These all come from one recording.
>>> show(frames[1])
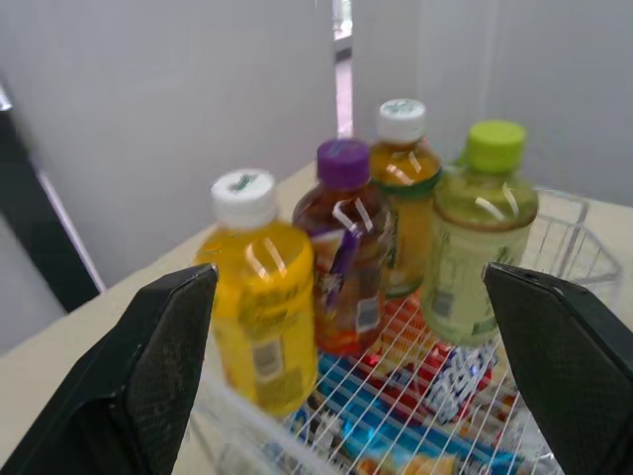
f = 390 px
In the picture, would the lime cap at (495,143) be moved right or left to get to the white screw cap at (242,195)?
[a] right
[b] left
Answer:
[b]
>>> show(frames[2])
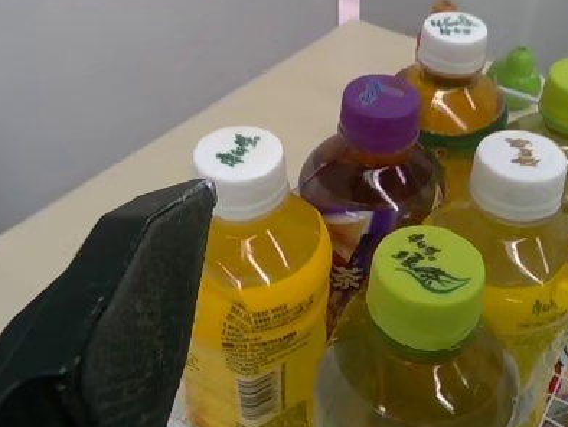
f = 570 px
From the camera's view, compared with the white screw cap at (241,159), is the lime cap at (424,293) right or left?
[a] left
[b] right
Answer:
[b]
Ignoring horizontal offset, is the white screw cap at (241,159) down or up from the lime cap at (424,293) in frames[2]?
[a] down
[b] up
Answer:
[b]
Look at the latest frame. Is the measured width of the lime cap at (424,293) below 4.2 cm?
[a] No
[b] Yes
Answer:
[b]
